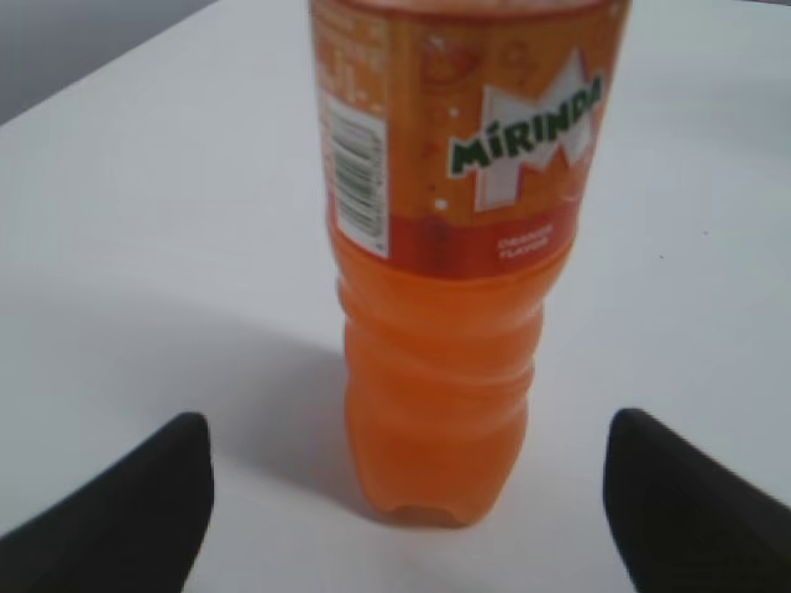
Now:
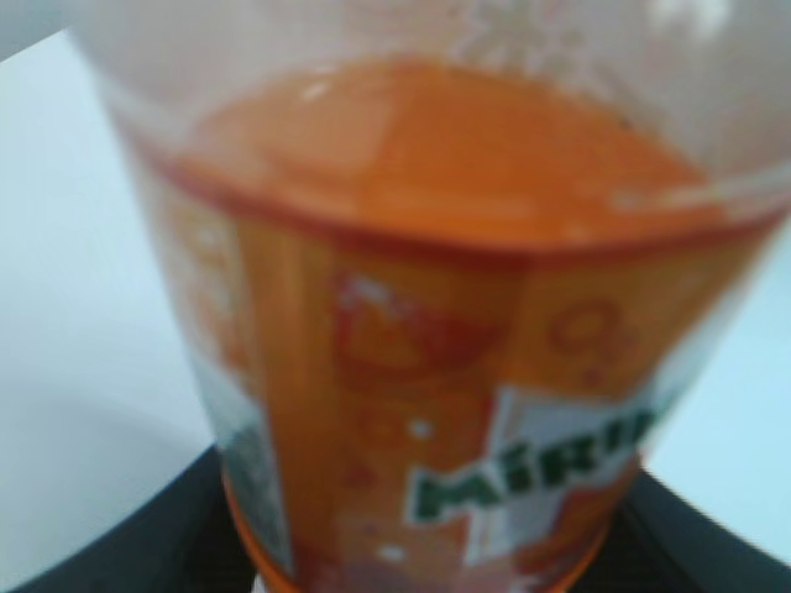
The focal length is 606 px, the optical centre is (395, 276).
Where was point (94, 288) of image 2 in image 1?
[192, 222]
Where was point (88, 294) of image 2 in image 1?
[188, 227]
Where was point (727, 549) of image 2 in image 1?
on the gripper
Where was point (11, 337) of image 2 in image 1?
[133, 258]
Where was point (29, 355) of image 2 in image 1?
[148, 269]
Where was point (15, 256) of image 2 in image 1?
[127, 202]
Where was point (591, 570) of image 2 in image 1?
on the gripper
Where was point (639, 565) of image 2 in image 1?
on the gripper
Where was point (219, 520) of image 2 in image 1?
on the gripper
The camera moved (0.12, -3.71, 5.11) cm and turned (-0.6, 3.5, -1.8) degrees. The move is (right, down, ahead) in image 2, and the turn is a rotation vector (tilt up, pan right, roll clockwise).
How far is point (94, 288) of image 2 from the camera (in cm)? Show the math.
Same point in image 1: (192, 222)
Lens distortion: small
With the camera's turn undone = (192, 222) rotated by (0.6, -3.5, 1.8) degrees = (152, 207)
Disparity in y = 207 − 288 = -81 px
Pixels from centre = 207 − 276 = -69 px
Depth = (focal length × move down − pixels from centre × move ahead) ÷ disparity = (606 × (-3.71) − (-69) × 5.11) ÷ (-81) = (-2248.26 − (-352.59)) ÷ (-81) = -1895.67 ÷ (-81) = 23.4 cm
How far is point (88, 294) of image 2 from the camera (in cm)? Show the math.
Same point in image 1: (188, 227)
Lens distortion: small
With the camera's turn undone = (188, 227) rotated by (0.6, -3.5, 1.8) degrees = (147, 212)
Disparity in y = 212 − 294 = -82 px
Pixels from centre = 212 − 276 = -64 px
Depth = (focal length × move down − pixels from centre × move ahead) ÷ disparity = (606 × (-3.71) − (-64) × 5.11) ÷ (-82) = (-2248.26 − (-327.04)) ÷ (-82) = -1921.22 ÷ (-82) = 23.4 cm
